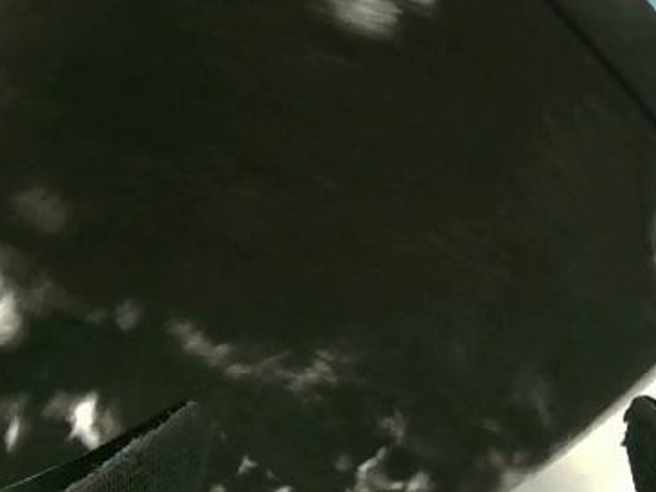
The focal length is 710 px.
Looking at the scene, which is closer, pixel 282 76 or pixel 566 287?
pixel 282 76

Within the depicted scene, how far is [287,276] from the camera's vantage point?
7.60 inches

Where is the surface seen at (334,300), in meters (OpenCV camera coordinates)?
(0.002, 0.015, 0.196)

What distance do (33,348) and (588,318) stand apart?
0.15 metres

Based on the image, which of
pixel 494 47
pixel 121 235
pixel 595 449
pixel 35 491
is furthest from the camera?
pixel 595 449

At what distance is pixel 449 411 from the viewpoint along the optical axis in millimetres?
214

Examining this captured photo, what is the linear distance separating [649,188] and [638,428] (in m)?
0.08

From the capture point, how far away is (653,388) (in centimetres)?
36.0

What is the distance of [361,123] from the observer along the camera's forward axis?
0.18 m

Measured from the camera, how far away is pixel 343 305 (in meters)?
0.20

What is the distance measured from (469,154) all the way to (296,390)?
0.09 m

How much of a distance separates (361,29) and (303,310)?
2.96 inches

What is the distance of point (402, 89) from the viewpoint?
0.565 ft

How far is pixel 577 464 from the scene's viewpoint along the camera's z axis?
1.148 feet

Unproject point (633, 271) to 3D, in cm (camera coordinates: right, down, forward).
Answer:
(8.7, 0.7, 19.4)

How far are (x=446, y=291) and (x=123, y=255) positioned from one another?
0.280 feet

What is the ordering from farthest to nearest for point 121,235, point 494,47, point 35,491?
point 121,235
point 494,47
point 35,491

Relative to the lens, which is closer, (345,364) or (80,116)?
(80,116)

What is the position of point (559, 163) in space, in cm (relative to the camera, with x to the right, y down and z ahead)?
(6.0, -2.1, 17.9)

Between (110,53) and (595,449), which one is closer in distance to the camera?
(110,53)

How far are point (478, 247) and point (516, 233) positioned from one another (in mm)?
11

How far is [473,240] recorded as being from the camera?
0.622ft

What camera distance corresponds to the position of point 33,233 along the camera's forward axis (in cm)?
18.4
